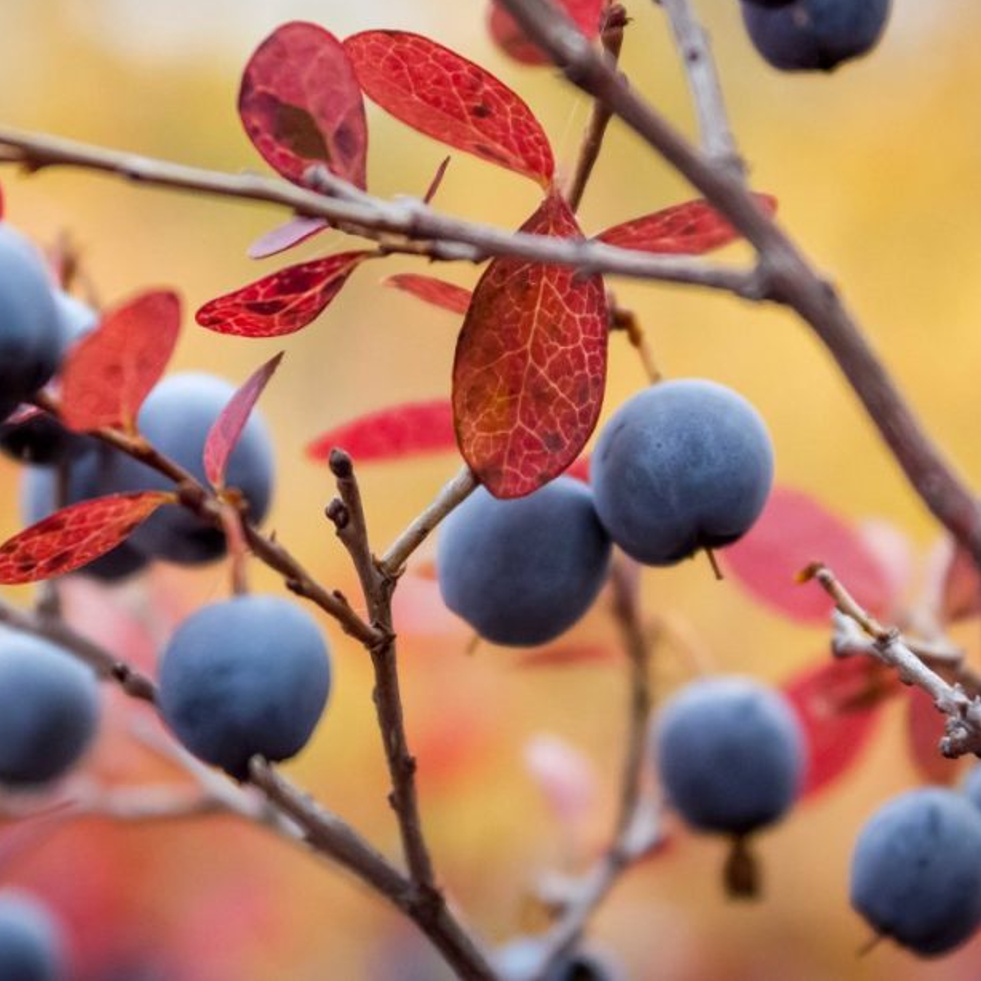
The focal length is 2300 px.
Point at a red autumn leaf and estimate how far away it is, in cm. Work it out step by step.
Location: (529, 366)
Edges: (507, 497), (560, 195)
Span in pixels = √((560 − 507)² + (497 − 195)²) = 307 px
True span ≈ 1.5 cm
Depth = focal length × true span ÷ span in pixels = 2300 × 1.5 ÷ 307 = 11.2 cm
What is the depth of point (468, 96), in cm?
11.6
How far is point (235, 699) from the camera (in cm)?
11.1
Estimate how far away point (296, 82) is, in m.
0.114
